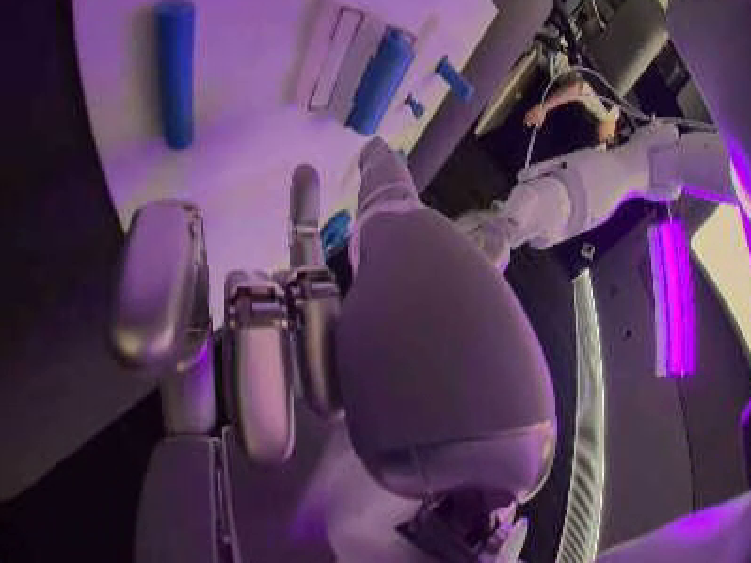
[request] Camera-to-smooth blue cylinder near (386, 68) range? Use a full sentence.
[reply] Measured from the camera, the smooth blue cylinder near (386, 68) is 141 mm away.
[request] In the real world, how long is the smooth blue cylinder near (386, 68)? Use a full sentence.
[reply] Tip to tip, the smooth blue cylinder near (386, 68) measures about 61 mm.
